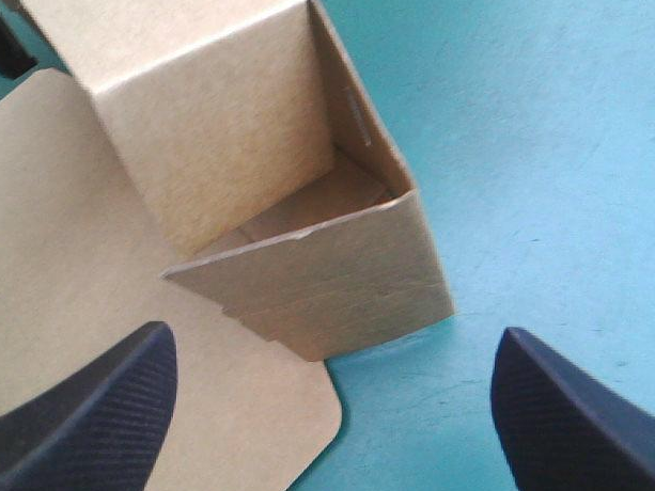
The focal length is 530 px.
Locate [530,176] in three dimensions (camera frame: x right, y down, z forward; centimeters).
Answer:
(14.4, -4.9, 37.3)

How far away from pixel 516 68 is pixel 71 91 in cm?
40.7

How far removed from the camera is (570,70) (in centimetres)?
39.0

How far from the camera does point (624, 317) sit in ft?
1.089

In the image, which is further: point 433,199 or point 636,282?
point 433,199

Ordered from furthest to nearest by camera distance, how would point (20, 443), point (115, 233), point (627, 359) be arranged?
1. point (115, 233)
2. point (627, 359)
3. point (20, 443)

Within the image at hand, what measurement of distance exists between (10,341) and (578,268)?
42.9 centimetres

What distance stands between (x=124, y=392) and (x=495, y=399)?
79mm

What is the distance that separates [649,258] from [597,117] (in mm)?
106

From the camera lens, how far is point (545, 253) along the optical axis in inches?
13.95

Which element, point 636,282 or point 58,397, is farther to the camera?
point 636,282

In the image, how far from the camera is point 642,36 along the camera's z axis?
384 mm

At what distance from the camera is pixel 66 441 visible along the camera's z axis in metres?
0.076

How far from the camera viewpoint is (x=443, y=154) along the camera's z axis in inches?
15.52

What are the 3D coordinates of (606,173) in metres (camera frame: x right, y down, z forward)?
(0.190, -0.049, 0.361)

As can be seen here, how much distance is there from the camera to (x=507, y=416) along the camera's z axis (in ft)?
0.376

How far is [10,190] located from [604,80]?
50.5 cm

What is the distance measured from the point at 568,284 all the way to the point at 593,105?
13.5 centimetres

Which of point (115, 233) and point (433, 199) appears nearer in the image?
point (433, 199)

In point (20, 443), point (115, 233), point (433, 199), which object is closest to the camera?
point (20, 443)

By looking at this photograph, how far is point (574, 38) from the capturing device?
397mm

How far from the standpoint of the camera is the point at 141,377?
0.103 metres

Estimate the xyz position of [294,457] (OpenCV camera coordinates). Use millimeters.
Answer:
(-21, 137, 349)
